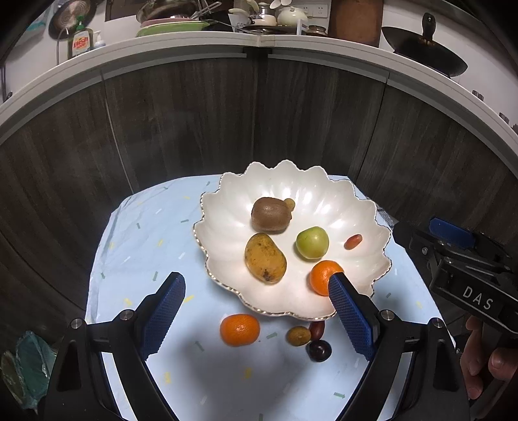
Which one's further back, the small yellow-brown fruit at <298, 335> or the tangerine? The tangerine.
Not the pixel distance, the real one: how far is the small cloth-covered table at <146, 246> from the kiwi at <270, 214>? 208 millimetres.
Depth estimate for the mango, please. 246 millimetres.
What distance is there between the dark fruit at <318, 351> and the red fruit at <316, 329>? 31 millimetres.
